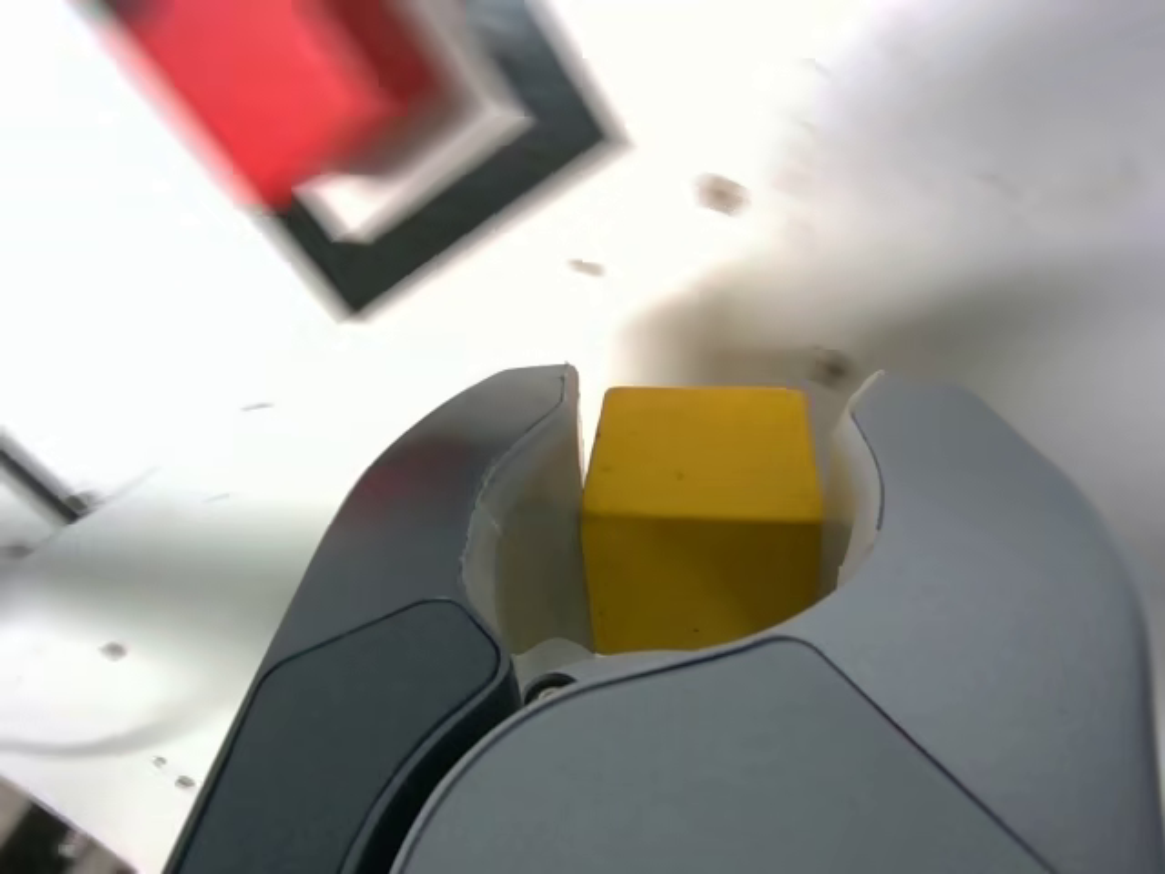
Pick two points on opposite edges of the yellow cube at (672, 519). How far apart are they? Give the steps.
Real span ≈ 3.7 cm
Opposite edges: (583, 519), (823, 519)
Apparent span = 823 - 583 = 240 px
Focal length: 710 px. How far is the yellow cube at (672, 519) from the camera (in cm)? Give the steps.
Depth = focal length × real span / apparent span = 710 × 3.7 / 240 = 10.9 cm
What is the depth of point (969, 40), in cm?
14.4
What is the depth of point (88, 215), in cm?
21.3
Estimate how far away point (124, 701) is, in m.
0.377
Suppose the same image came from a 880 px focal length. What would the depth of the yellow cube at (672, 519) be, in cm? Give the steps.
Depth = focal length × real span / apparent span = 880 × 3.7 / 240 = 13.6 cm
